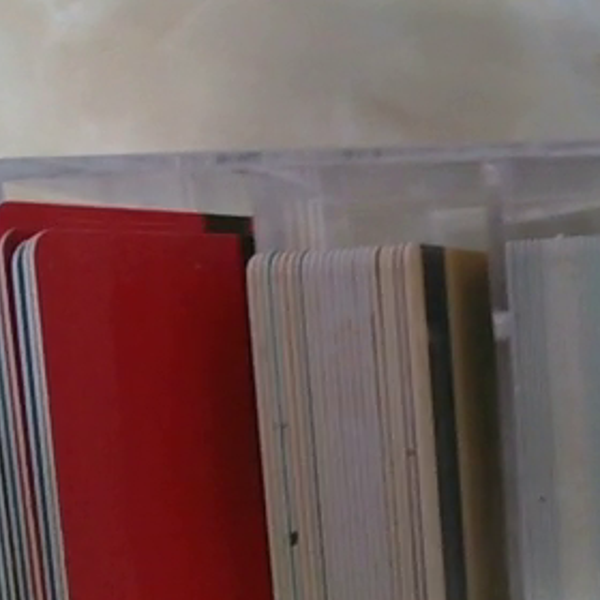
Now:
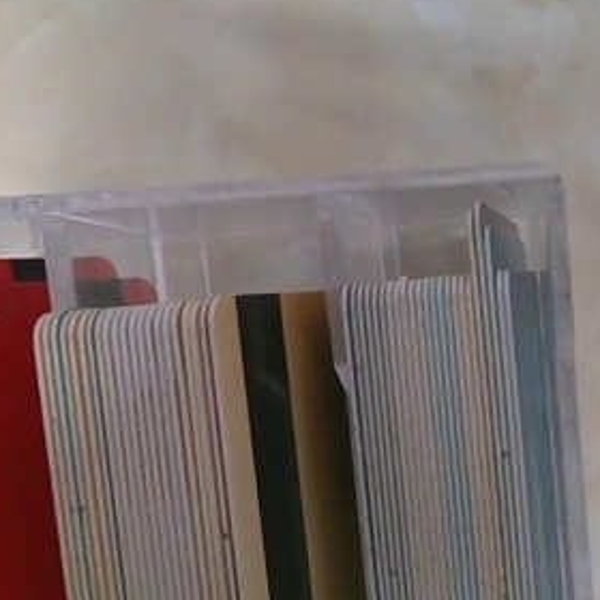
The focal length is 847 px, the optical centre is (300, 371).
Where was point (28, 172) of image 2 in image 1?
[189, 136]
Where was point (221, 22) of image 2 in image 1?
[369, 3]
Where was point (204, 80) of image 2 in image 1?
[352, 56]
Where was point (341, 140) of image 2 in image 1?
[475, 115]
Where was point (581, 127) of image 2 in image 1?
out of view
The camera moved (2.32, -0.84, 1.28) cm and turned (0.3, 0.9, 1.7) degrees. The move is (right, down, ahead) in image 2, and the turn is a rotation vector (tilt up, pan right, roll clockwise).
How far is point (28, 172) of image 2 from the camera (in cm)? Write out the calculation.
In image 1: (189, 136)
Lens distortion: small
Corrected for the turn = (189, 136) rotated by (-0.3, -0.9, -1.7) degrees = (169, 144)
Shift in x = 169 - 28 = 141 px
Pixels from centre = 169 - 300 = -131 px
Depth = (focal length * move right - pixels from centre * move ahead) / shift = (847 * 2.32 - (-131) * 1.28) / 141 = (1965.04 - (-167.68)) / 141 = 2132.72 / 141 = 15.1 cm
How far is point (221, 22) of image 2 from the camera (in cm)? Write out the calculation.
In image 1: (369, 3)
Lens distortion: small
Corrected for the turn = (369, 3) rotated by (-0.3, -0.9, -1.7) degrees = (345, 7)
Shift in x = 345 - 221 = 124 px
Pixels from centre = 345 - 300 = 45 px
Depth = (focal length * move right - pixels from centre * move ahead) / shift = (847 * 2.32 - 45 * 1.28) / 124 = (1965.04 - 57.6) / 124 = 1907.44 / 124 = 15.4 cm
